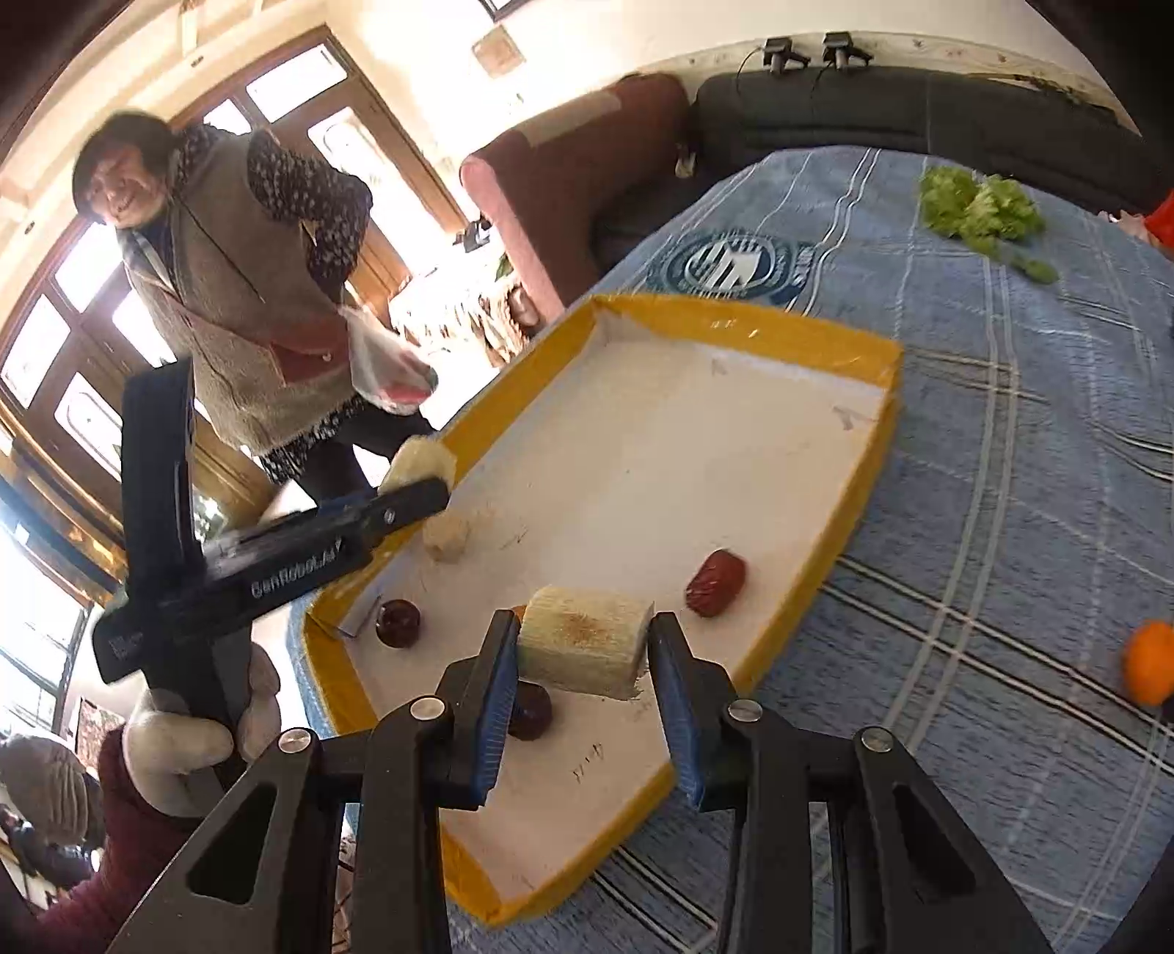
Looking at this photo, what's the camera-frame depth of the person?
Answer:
19.5in.
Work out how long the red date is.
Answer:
1.2in.
